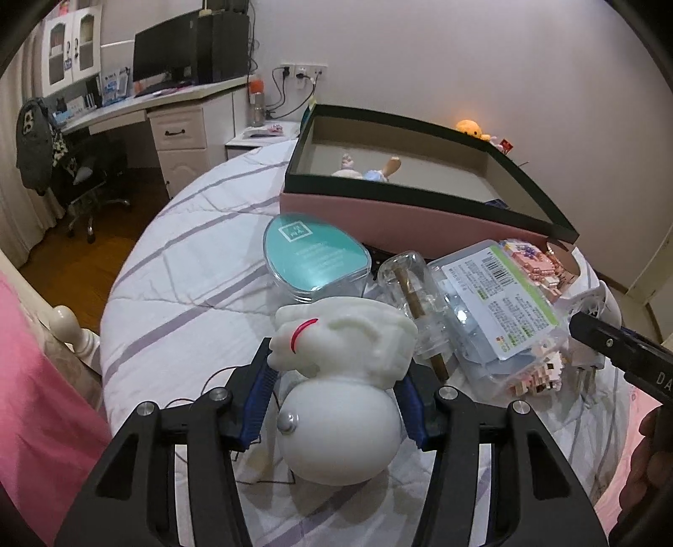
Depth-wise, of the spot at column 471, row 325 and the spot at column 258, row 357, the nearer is the spot at column 258, row 357.
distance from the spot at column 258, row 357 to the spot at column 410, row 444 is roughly 8.4 cm
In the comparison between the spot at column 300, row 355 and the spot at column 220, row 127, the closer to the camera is the spot at column 300, row 355.
